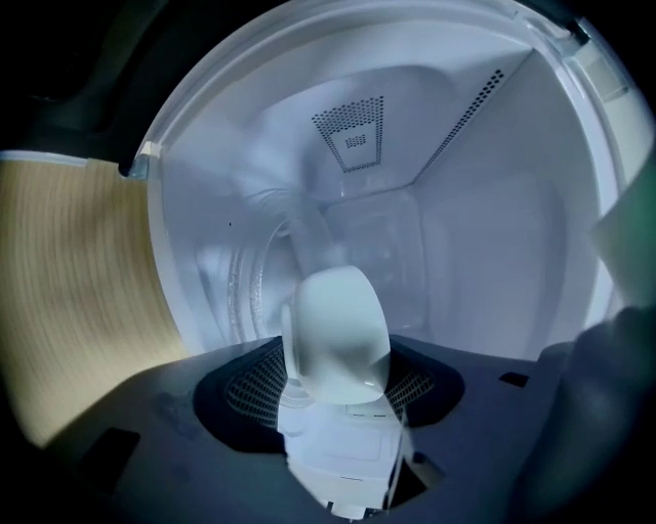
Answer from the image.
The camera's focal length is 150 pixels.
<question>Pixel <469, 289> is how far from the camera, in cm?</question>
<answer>13.6 cm</answer>
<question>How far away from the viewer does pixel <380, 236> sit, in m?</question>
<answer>0.264 m</answer>
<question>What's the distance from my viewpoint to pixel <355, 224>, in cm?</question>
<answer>27.0 cm</answer>
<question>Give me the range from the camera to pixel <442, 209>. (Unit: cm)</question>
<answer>16.8 cm</answer>
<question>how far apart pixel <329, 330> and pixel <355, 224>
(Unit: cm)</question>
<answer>22.6 cm</answer>
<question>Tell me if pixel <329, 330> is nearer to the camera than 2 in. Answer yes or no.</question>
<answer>no</answer>
